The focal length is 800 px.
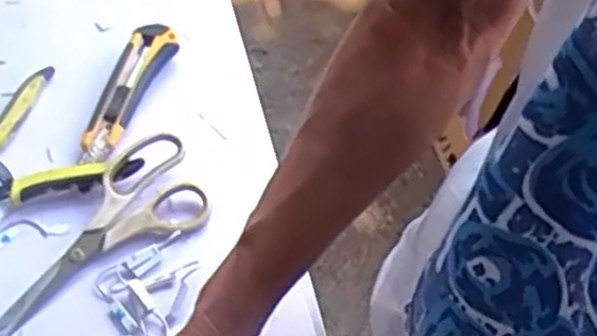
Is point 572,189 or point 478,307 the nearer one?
point 572,189

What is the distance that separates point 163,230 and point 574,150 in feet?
1.282

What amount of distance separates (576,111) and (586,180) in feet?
0.093

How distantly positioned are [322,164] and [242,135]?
0.243m

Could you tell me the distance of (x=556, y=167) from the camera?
0.284m

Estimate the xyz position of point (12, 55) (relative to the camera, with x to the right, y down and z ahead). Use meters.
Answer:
(-0.258, -0.101, 0.716)

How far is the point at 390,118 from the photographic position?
0.449 meters

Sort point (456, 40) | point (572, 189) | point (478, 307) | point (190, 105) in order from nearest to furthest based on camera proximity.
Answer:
point (572, 189), point (478, 307), point (456, 40), point (190, 105)

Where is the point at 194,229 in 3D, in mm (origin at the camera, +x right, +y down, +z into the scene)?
(-80, 47, 614)

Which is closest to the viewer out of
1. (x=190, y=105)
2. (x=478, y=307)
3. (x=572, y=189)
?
(x=572, y=189)

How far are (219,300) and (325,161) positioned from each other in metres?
0.098

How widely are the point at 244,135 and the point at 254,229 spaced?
243mm

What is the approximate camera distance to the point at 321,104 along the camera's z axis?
17.98 inches

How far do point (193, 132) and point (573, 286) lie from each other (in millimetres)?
428

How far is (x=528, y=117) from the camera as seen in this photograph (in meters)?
0.282

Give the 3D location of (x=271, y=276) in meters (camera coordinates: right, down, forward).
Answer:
(-0.015, 0.062, 0.455)

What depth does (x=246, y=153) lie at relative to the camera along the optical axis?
26.75 inches

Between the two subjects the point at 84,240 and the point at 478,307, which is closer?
the point at 478,307

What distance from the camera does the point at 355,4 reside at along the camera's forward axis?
1.924 metres

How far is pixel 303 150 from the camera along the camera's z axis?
1.492 feet

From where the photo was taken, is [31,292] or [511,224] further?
[31,292]

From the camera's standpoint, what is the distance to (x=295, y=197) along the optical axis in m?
0.449

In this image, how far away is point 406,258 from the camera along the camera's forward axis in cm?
49.5
